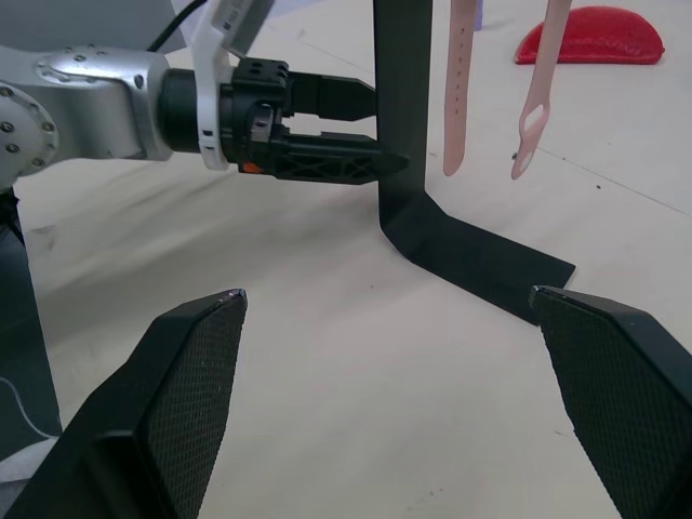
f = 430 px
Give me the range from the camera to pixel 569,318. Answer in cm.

Roughly 8.7 centimetres from the viewpoint.

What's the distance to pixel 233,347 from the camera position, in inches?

Depth: 3.7 inches.

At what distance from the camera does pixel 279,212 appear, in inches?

Pixel 279,212 sits about 13.2 inches away.

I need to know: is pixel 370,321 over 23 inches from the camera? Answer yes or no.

no

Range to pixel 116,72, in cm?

Its depth is about 22.6 centimetres.

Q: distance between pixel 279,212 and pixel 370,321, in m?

Approximately 0.128 metres.

